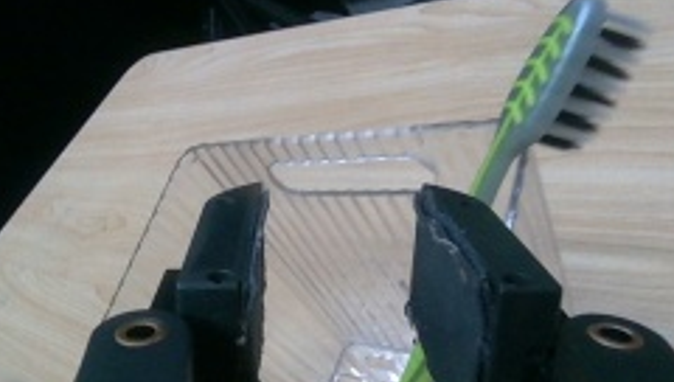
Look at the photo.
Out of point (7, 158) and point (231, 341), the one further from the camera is point (7, 158).
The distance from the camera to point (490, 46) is 35.3 centimetres.
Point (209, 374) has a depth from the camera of 7.5 centimetres.
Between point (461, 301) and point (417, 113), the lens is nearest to point (461, 301).
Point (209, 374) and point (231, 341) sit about 0.6 centimetres from each other.
